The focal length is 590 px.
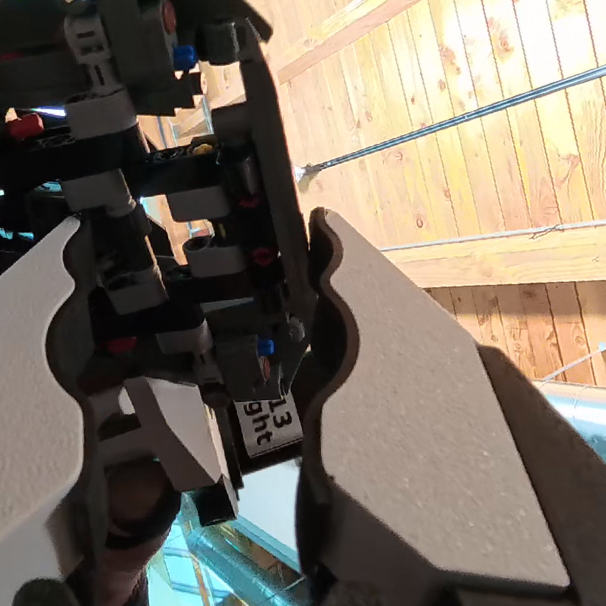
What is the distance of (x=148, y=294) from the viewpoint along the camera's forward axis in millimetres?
148

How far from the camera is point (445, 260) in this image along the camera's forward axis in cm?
279.5

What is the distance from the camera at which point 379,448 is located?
79 mm

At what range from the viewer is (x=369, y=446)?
0.08 metres

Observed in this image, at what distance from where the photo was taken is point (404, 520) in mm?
70

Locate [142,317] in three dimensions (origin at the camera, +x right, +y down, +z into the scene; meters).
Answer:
(-0.043, 0.003, 0.151)

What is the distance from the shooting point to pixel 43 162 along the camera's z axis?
133mm

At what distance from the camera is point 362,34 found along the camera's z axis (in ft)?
10.07

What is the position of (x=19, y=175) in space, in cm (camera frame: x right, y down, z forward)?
(-7.0, -3.2, 13.5)

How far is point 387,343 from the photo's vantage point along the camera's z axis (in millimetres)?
96

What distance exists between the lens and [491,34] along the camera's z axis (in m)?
2.60
